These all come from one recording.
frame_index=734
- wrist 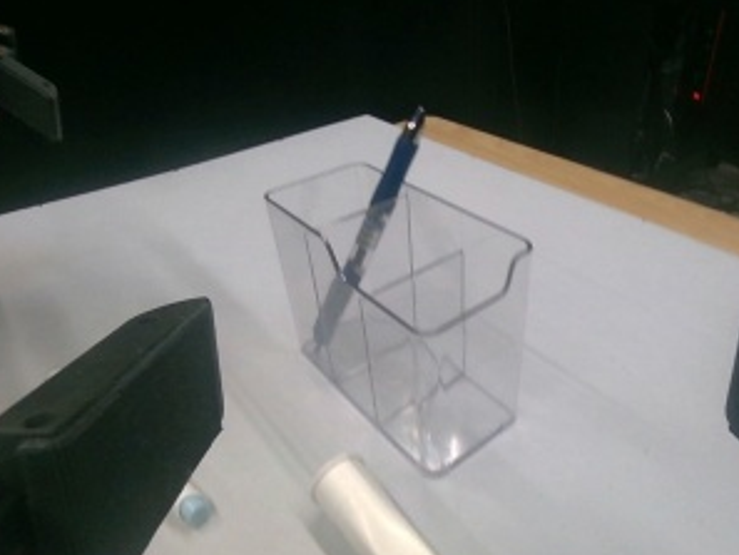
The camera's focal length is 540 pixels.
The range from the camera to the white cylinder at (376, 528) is twenty centimetres.
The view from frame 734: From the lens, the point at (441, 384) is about twenty-one centimetres away.
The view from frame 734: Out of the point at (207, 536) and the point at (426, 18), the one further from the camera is the point at (426, 18).
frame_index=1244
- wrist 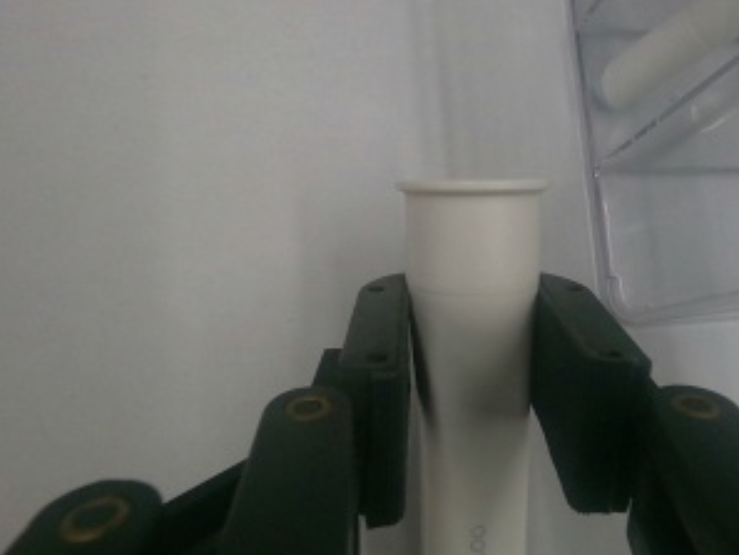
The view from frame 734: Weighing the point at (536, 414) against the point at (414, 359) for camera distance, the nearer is the point at (414, 359).
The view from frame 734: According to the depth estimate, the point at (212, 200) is fifty-two centimetres from the camera.
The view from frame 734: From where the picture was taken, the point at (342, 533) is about twenty-one centimetres away.
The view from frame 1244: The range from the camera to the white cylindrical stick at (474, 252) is seven centimetres.
